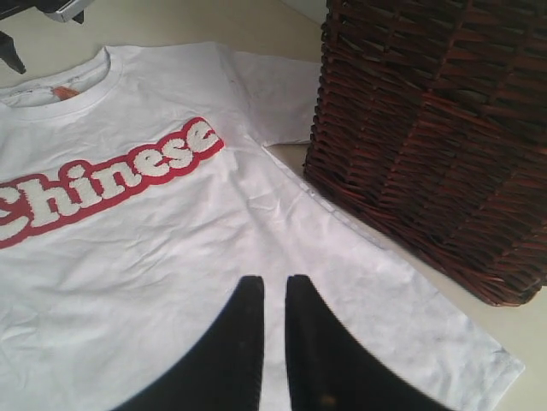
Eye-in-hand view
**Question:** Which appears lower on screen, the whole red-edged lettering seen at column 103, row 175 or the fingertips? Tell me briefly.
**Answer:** The fingertips are lower in the photo.

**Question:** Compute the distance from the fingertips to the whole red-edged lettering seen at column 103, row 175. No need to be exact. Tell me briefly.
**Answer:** roughly 439 mm

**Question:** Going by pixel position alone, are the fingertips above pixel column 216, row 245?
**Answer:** no

